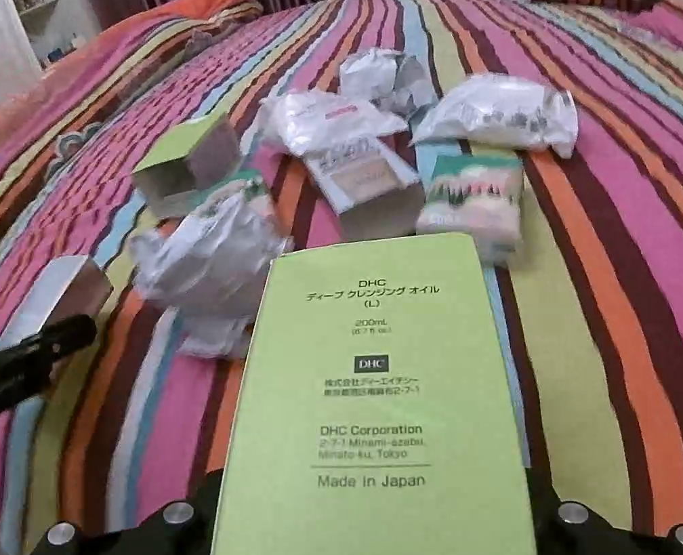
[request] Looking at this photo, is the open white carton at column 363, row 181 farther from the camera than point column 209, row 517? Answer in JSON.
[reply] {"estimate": true}
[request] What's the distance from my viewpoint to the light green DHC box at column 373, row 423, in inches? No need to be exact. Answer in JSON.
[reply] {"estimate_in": 3}
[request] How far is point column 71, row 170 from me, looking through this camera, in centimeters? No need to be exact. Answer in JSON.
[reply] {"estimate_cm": 53}
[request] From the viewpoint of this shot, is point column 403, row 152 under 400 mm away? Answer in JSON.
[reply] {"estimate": true}
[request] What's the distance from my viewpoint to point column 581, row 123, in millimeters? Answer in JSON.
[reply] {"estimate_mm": 271}
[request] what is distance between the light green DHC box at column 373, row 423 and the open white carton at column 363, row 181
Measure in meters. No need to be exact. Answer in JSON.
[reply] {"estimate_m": 0.15}
